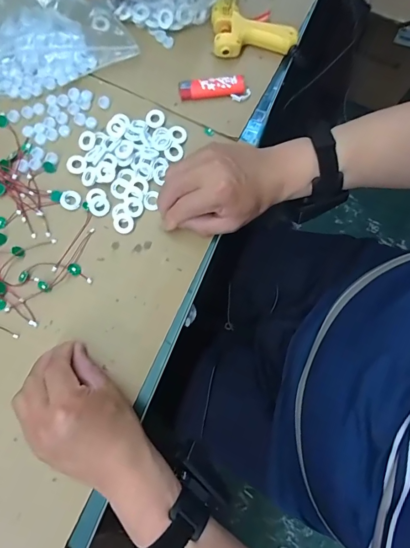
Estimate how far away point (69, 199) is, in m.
0.424
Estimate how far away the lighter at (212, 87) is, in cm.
45.2
